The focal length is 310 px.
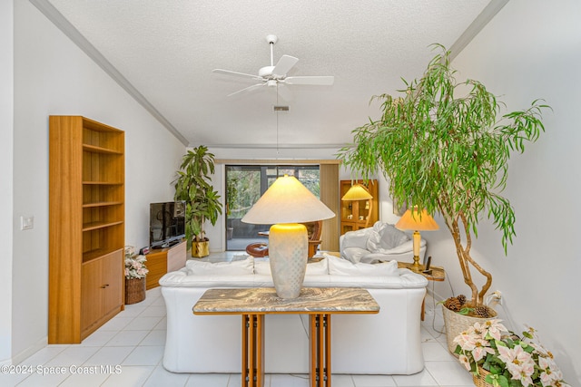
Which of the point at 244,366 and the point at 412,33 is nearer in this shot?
the point at 244,366

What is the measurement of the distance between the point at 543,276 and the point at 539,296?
0.47 feet

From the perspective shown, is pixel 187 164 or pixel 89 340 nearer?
pixel 89 340

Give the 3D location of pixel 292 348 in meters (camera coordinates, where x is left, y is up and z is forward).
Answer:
(-0.02, -1.10, 2.19)

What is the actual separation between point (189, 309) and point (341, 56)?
277cm

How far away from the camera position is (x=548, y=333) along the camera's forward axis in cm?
197

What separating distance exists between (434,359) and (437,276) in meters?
0.74

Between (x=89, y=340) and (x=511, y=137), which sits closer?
(x=511, y=137)

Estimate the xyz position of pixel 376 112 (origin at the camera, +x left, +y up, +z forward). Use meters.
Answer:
(-1.42, 1.34, 5.10)

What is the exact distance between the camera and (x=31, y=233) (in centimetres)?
241

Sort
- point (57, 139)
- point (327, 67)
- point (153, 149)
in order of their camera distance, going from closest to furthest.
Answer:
point (57, 139), point (327, 67), point (153, 149)

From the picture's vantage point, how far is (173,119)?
531 cm

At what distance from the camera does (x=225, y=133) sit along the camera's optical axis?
614 centimetres

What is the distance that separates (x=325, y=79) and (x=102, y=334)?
10.1 ft

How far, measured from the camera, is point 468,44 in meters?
2.86

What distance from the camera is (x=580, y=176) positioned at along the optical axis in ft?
5.69

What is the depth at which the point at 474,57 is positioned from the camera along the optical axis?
2.80m

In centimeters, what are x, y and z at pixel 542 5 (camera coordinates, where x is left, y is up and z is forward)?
(-165, 123, 202)

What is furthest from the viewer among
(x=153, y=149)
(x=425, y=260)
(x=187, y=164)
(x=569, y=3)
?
(x=187, y=164)

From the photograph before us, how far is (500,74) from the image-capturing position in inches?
96.3

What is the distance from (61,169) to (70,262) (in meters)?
0.80

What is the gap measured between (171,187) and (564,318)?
5600 millimetres

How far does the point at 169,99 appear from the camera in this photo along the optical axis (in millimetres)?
4465
